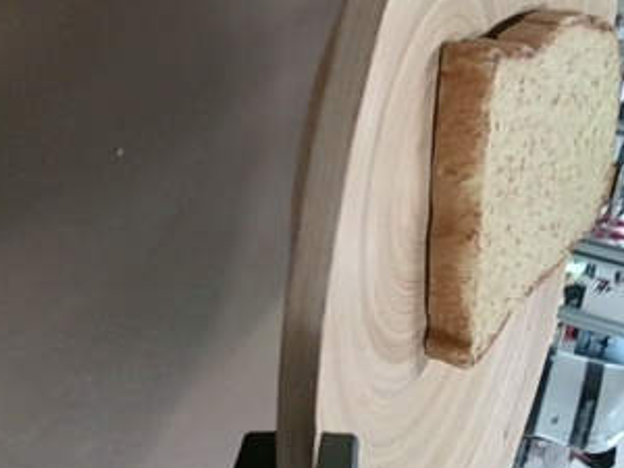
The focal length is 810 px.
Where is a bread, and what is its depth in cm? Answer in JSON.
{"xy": [529, 94], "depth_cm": 27.0}
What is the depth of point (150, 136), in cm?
31.0
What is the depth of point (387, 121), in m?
0.215
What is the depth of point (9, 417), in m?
0.272
